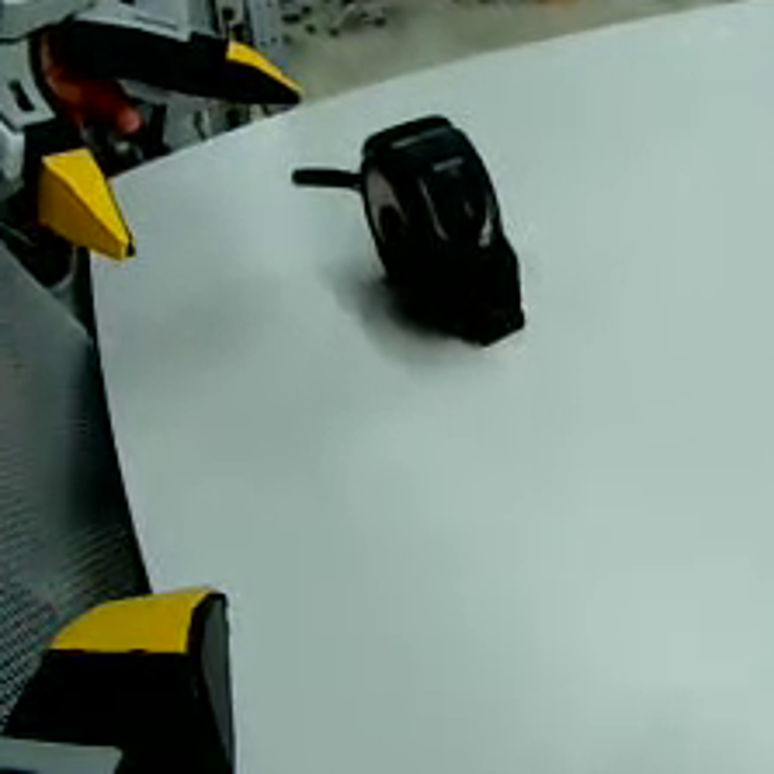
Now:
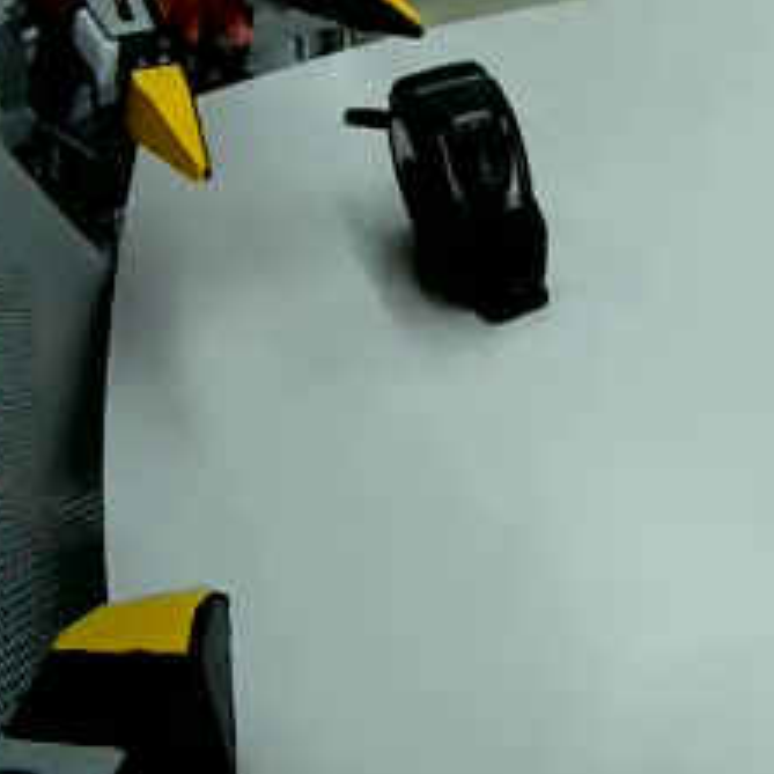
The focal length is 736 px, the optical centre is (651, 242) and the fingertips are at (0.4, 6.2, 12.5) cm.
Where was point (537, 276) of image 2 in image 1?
[515, 302]
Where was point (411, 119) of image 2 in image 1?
[391, 170]
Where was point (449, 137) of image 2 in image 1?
[431, 183]
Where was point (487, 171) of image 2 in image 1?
[468, 211]
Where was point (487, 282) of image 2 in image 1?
[471, 310]
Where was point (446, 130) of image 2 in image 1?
[427, 177]
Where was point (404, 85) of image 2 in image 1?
[380, 140]
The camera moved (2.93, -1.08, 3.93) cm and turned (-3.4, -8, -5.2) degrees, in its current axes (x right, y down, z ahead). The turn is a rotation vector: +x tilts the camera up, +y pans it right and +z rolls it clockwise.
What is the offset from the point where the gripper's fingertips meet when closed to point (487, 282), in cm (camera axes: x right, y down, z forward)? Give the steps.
Same point in image 1: (471, 310)
Lens distortion: small
With the camera's turn undone = (471, 310) rotated by (3.4, 8, 5.2) degrees = (574, 253)
Parallax in x = 574 − 487 = 87 px
Pixels from centre = 574 − 651 = -77 px
Depth = (focal length × move right − pixels from centre × move ahead) / parallax = (736 × 2.93 − (-77) × 3.93) / 87 = (2156.48 − (-302.61)) / 87 = 2459.09 / 87 = 28.3 cm
Right of the camera = (x − centre x) × depth / focal length = (487 − 651) × 28.3 / 736 = -6.3 cm
Down from the camera = (y − centre y) × depth / focal length = (282 − 242) × 28.3 / 736 = 1.5 cm
From the fingertips = (right, down, depth) − fingertips = (-6.3, 1.5, 28.3) − (0.4, 6.2, 12.5) = (-6.7, -4.7, 15.8) cm
Between the fingers? no
